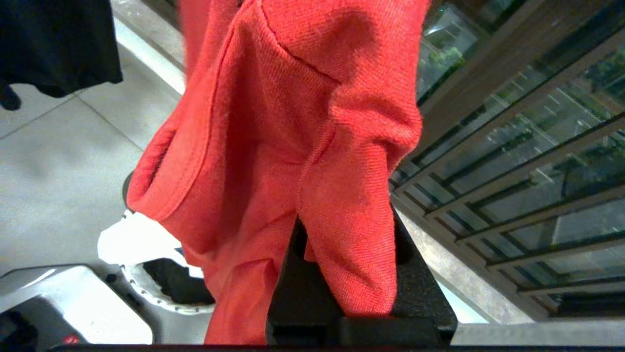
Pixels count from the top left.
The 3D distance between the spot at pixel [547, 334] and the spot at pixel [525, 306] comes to 9.5 cm.
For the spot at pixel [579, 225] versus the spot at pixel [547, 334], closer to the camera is the spot at pixel [579, 225].
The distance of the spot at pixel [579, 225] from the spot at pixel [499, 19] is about 54.8 cm.
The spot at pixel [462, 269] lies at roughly 95.4 cm from the camera.
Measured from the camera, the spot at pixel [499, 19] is 54.0 cm away.
